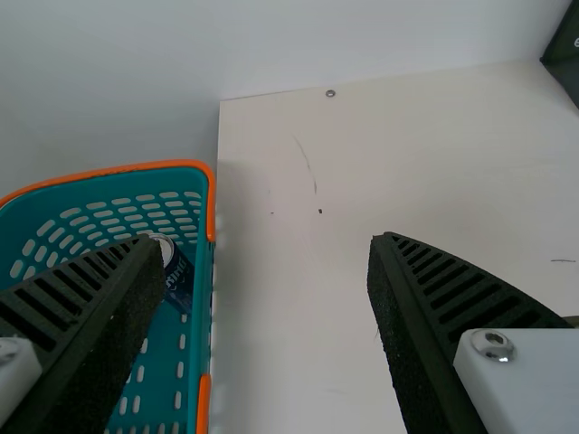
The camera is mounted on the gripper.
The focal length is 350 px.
Prompt: I want the one farther from the camera, point (323,384) or point (51,221).
Response: point (51,221)

Prompt: Give me the difference in range between point (381,122) and point (535,251), the first being farther.
Response: 12 cm

Prompt: How far does the camera sit from point (423,160)?
Response: 45 cm

Prompt: Which one's further back, point (353,92) or point (56,183)?
Response: point (353,92)

